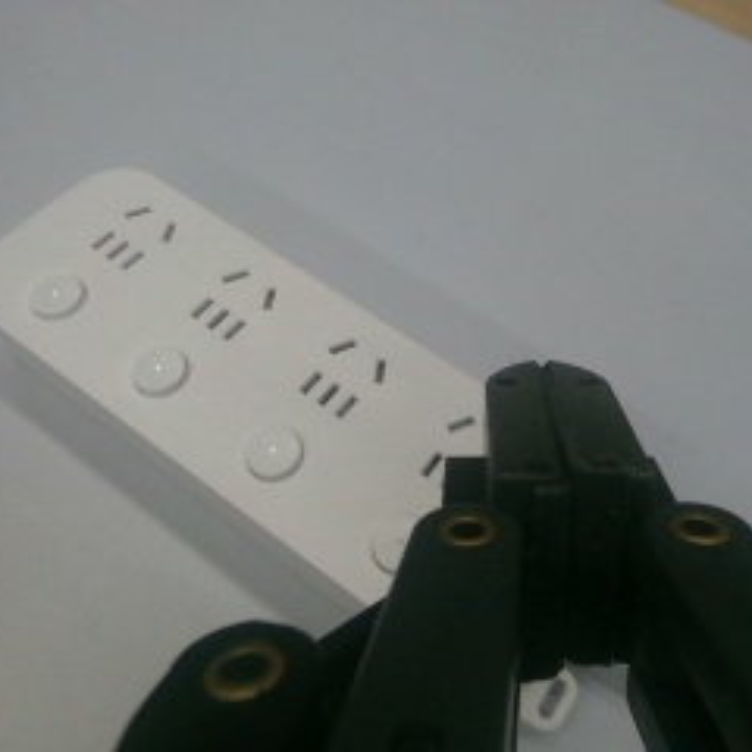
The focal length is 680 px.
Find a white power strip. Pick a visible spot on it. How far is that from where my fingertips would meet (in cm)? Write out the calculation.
Where the fingertips would meet: at (519, 415), depth ≈ 11.2 cm
White power strip: at (227, 377), depth ≈ 19.4 cm
Ahead = object depth - fingertip depth = 19.4 - 11.2 = 8.2 cm
Right of the fingertips ≈ -7.7 cm
Down from the fingertips ≈ -0.6 cm
Distance = √(ahead² + right² + down²) = √(8.2² + (-7.7)² + (-0.6)²) = 11.3 cm
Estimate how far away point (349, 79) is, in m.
0.301
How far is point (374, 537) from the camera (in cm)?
17.3
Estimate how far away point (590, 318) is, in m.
0.250
